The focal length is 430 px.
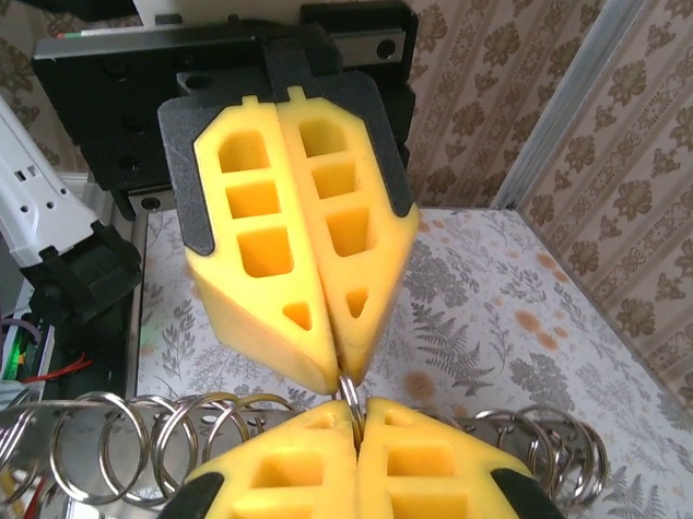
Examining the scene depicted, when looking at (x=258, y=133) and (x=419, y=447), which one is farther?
(x=258, y=133)

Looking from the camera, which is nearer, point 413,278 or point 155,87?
point 155,87

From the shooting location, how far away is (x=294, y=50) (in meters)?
0.107

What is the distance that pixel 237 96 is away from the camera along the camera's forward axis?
0.334 ft

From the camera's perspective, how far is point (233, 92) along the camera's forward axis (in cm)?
10.2

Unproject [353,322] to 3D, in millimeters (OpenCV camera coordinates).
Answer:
(1, 13, 87)

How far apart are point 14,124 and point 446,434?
1.388 ft

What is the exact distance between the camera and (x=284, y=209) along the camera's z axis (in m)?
0.091

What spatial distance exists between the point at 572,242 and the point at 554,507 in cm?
87.1

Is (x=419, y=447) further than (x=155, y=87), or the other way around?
(x=155, y=87)

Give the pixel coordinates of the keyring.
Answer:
[350,393]

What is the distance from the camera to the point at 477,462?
6.5 centimetres

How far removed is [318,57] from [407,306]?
0.540 metres

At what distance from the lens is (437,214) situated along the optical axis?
0.818m

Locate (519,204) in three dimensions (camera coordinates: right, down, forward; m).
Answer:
(0.386, -0.122, 0.946)

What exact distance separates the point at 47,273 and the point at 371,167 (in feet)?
1.207

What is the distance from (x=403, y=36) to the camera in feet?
0.426

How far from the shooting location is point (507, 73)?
74.1cm
